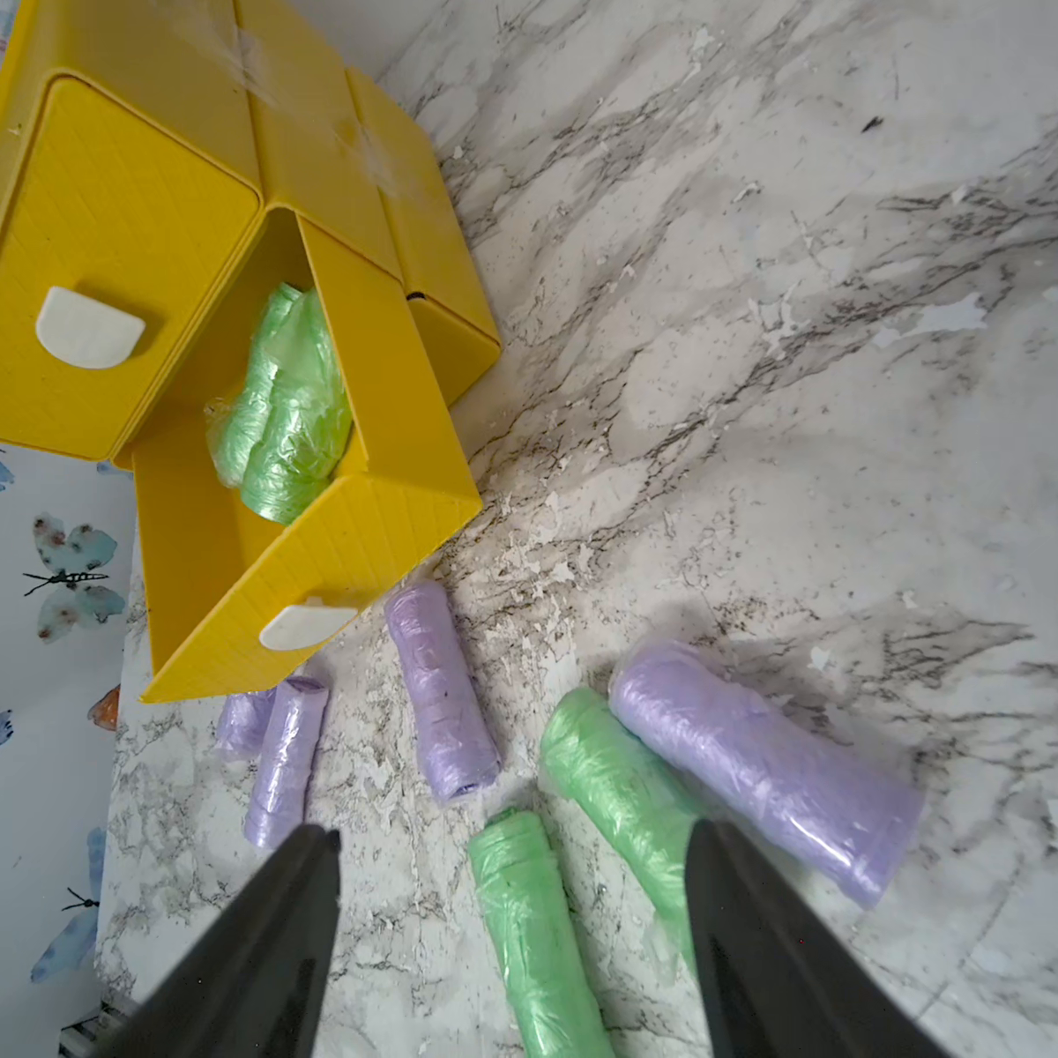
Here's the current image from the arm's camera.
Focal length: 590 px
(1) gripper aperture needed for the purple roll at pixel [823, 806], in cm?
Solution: roughly 3.3 cm
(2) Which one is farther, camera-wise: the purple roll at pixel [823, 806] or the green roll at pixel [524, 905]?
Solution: Probably the green roll.
